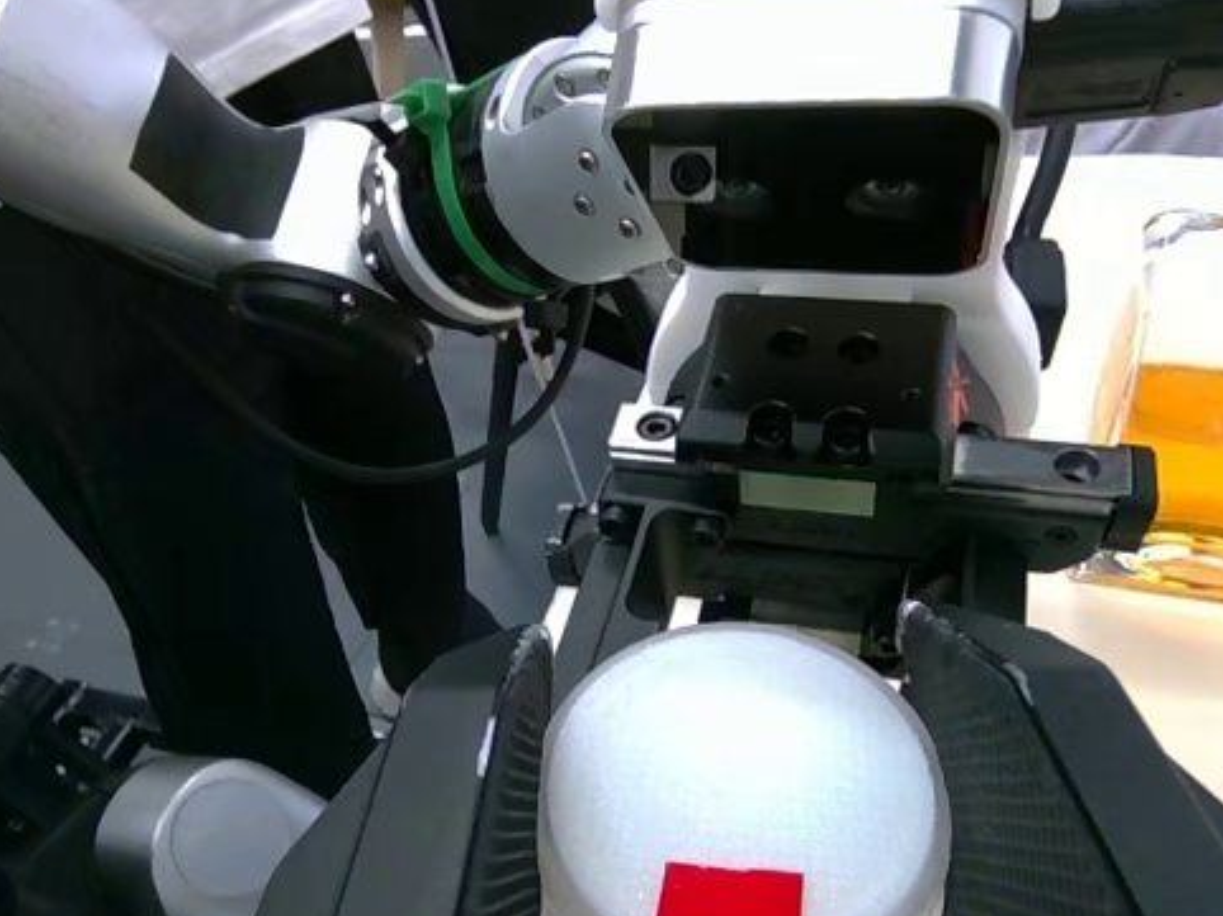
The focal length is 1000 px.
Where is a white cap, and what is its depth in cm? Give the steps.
Pixel: (744, 813)
Opposite edges: (541, 853), (947, 853)
Span in the image = 947 − 541 = 406 px
Physical span ≈ 3.4 cm
Depth = focal length × physical span ÷ span in the image = 1000 × 3.4 ÷ 406 = 8.4 cm
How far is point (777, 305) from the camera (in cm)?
13.7
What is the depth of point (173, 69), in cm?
26.9
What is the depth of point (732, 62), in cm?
9.9
